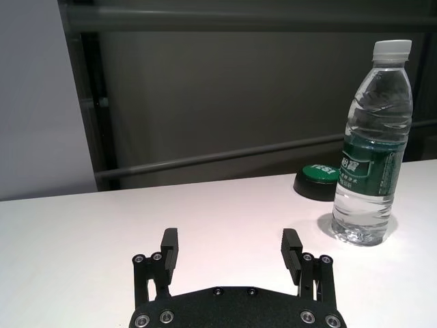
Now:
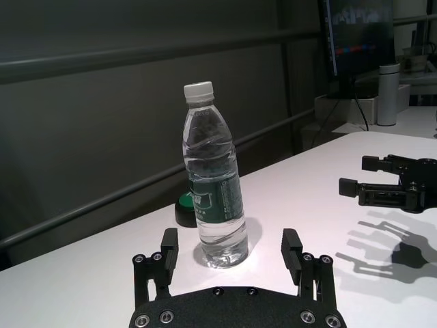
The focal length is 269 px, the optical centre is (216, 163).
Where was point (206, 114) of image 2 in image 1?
[392, 76]
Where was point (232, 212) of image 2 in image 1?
[388, 188]
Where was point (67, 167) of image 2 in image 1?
[181, 122]
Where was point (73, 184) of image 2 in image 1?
[183, 138]
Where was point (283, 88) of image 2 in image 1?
[412, 87]
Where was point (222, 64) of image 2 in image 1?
[350, 49]
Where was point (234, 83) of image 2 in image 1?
[357, 71]
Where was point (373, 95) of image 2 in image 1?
out of view
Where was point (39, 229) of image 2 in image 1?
[155, 168]
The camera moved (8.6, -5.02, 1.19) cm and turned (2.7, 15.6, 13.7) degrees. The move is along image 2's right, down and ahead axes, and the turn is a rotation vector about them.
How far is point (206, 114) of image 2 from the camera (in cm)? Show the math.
Match in image 1: (392, 76)
Lens distortion: small
Corrected for the turn = (392, 76) rotated by (-2.7, -15.6, -13.7) degrees = (280, 73)
Parallax in x = 280 - 206 = 74 px
Pixels from centre = 280 - 216 = 64 px
Depth = (focal length * move right - pixels from centre * move ahead) / parallax = (269 * 8.6 - 64 * 1.19) / 74 = (2313.4 - 76.16) / 74 = 2237.24 / 74 = 30.2 cm
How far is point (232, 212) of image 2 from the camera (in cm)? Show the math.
Match in image 1: (388, 188)
Lens distortion: small
Corrected for the turn = (388, 188) rotated by (-2.7, -15.6, -13.7) degrees = (301, 168)
Parallax in x = 301 - 232 = 69 px
Pixels from centre = 301 - 216 = 85 px
Depth = (focal length * move right - pixels from centre * move ahead) / parallax = (269 * 8.6 - 85 * 1.19) / 69 = (2313.4 - 101.15) / 69 = 2212.25 / 69 = 32.1 cm
